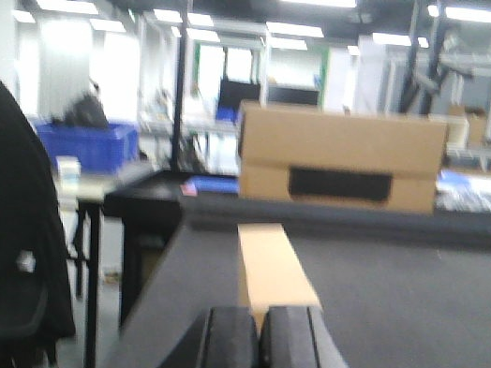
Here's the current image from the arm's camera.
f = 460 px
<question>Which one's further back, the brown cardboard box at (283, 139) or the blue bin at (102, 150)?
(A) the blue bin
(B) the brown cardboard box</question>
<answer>A</answer>
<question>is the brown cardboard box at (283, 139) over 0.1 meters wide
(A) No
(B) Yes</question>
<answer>B</answer>
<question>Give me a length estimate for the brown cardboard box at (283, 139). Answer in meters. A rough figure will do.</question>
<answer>0.5 meters</answer>
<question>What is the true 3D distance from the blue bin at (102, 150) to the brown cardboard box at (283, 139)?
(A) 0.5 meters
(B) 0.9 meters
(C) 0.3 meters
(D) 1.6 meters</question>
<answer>B</answer>
